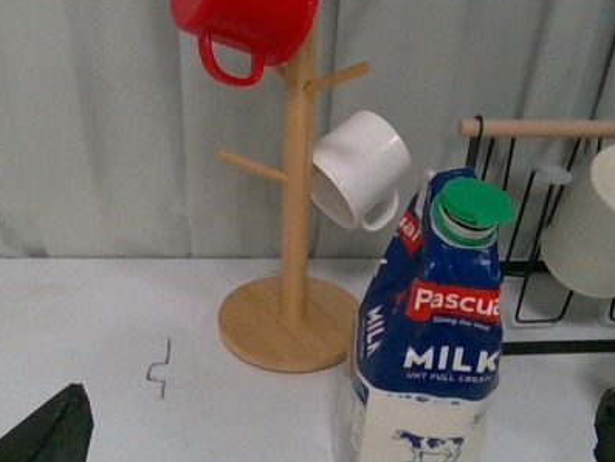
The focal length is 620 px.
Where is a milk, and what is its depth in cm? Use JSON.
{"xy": [423, 348], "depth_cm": 29.5}
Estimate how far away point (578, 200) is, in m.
0.45
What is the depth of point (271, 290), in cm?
56.1
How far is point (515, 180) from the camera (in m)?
0.56
